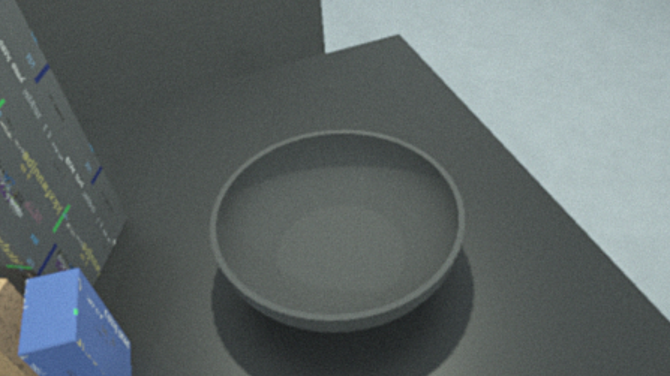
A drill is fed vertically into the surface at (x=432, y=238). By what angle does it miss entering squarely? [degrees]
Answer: 40
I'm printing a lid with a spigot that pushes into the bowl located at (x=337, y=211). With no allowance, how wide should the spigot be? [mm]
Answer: 157
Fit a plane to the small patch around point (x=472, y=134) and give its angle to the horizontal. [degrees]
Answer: 0
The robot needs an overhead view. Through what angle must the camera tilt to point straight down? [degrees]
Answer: 45
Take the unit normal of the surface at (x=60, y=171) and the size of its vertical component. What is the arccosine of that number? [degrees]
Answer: 90
